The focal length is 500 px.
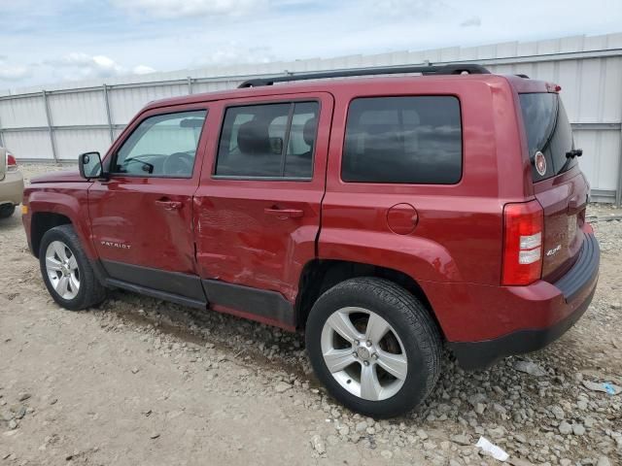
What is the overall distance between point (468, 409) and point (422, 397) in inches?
18.4

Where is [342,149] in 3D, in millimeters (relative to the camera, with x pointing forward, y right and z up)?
(2762, 173, 461)

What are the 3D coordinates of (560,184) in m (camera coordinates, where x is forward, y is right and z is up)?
(2.63, 1.30, 0.25)

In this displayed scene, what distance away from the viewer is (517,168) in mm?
2297

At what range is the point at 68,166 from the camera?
16438mm

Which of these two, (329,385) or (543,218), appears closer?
(543,218)

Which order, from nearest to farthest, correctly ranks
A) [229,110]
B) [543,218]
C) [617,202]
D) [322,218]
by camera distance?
[543,218]
[322,218]
[229,110]
[617,202]

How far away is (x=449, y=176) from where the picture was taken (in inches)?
95.7

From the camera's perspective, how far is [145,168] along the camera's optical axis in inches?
149

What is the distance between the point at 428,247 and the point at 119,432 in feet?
6.43

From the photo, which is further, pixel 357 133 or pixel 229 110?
pixel 229 110

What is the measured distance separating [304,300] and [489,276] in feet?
3.81

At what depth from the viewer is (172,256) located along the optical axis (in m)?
3.56

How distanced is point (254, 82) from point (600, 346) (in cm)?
305

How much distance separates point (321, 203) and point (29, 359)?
2515mm

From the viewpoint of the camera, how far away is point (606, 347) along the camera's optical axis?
3.56 meters

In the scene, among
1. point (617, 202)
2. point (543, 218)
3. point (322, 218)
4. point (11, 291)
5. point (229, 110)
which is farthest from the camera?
point (617, 202)

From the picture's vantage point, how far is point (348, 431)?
2.74m

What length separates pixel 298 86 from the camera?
3.01m

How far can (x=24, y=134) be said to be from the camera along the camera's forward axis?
1780 cm

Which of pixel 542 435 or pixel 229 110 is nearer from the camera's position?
pixel 542 435

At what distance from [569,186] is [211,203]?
210cm

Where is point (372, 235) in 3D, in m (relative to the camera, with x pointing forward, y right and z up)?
(2.59, 0.32, -0.01)
